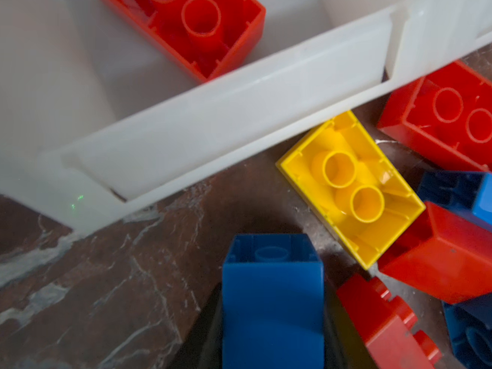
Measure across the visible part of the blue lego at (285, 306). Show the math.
Real size ≈ 3.1 cm
Opposite edges: (222, 306), (323, 306)
Apparent size = 323 - 222 = 101 px
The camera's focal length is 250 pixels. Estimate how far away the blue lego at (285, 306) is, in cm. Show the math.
Depth = focal length · real size / apparent size = 250 · 3.1 / 101 = 7.7 cm
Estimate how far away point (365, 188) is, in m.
0.095
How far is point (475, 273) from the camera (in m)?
0.094
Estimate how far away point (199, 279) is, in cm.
10.8
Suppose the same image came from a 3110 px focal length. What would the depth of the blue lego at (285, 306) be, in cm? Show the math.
Depth = focal length · real size / apparent size = 3110 · 3.1 / 101 = 95.5 cm
